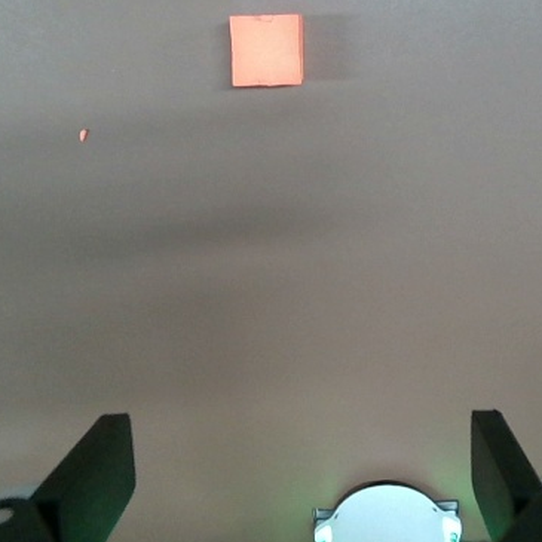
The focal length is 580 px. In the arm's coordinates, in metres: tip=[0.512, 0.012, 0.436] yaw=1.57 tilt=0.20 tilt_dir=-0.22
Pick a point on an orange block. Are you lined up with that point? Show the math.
Orange block: at (266, 40)
Going straight down, the gripper lands at: (344, 133)
Gap right in the image ≈ -0.066 m
Gap up in the image ≈ 0.094 m
Image right, in the arm's axes = (cos(yaw), sin(yaw)) = (cos(1.57), sin(1.57)) = (0.001, 1.000)
Image up, in the arm's axes = (-sin(yaw), cos(yaw)) = (-1.000, 0.001)
Move = gap right × image right + gap up × image up = -0.066 × (0.001, 1.000) + 0.094 × (-1.000, 0.001) = (-0.094, -0.066) m
Goal = tip + move = (0.512, 0.012) + (-0.094, -0.066) = (0.418, -0.054) m
Length of the move = √((-0.094)² + (-0.066)²) = 0.115 m
Lined up (within 0.02 m)? 0.115 ≥ 0.02, so no
